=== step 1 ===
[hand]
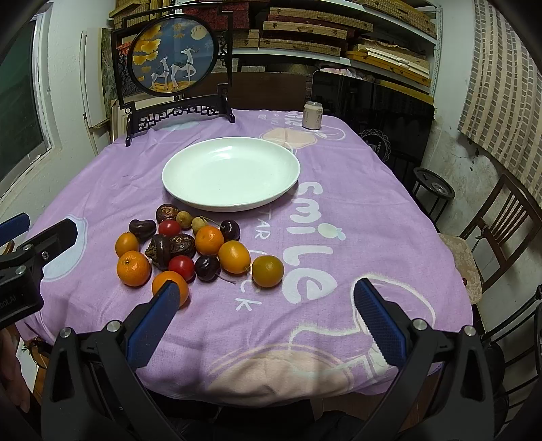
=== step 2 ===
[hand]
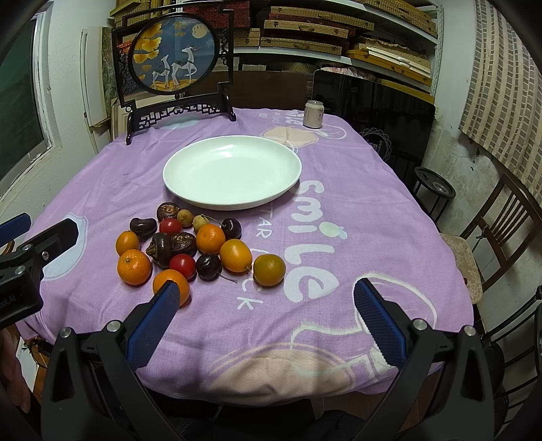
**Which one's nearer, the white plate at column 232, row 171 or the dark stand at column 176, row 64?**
The white plate is in front.

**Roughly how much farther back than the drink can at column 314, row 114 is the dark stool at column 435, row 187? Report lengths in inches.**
The dark stool at column 435, row 187 is 16.7 inches farther back.

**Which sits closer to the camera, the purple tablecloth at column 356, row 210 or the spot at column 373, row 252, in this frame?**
The spot at column 373, row 252 is nearer.

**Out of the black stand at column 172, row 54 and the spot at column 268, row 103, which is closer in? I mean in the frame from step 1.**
The black stand at column 172, row 54, by the look of it.

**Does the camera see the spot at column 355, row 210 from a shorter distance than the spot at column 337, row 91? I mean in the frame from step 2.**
yes

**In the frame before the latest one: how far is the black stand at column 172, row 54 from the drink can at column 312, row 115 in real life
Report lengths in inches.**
The distance is about 20.2 inches.

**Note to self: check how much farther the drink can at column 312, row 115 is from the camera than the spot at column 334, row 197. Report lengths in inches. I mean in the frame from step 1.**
Just about 9.7 inches.

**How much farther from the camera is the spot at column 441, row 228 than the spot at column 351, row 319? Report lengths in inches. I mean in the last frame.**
35.8 inches, approximately.

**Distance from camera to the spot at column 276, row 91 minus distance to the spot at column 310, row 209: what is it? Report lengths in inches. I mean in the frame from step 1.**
By about 32.8 inches.

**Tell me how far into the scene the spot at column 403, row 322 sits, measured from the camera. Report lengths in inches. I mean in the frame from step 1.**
Its depth is about 2.5 inches.

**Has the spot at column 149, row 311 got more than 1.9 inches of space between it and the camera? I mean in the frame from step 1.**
yes

